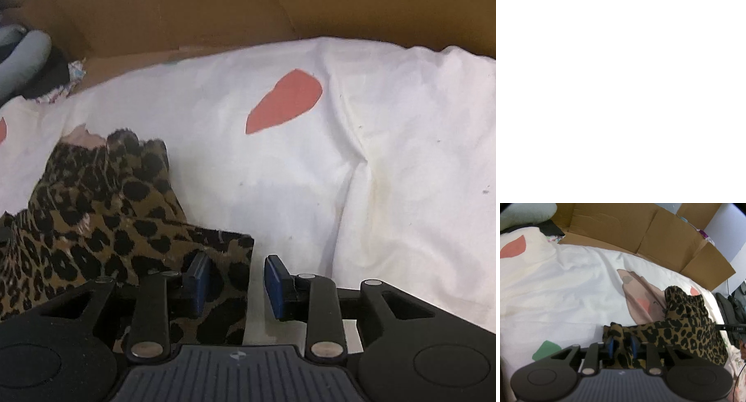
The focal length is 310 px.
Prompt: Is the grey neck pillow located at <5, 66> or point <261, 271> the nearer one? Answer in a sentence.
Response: Pretty sure it's point <261, 271>.

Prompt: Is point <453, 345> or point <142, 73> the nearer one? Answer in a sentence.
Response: Pretty sure it's point <453, 345>.

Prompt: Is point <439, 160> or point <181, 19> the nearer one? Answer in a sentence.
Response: Pretty sure it's point <439, 160>.

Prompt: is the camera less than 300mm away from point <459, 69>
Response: Yes

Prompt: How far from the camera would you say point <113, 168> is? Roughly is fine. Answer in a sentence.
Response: I'd estimate 214mm.

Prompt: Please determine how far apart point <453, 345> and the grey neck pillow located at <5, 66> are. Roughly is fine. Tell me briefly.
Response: About 768mm, straight-line.

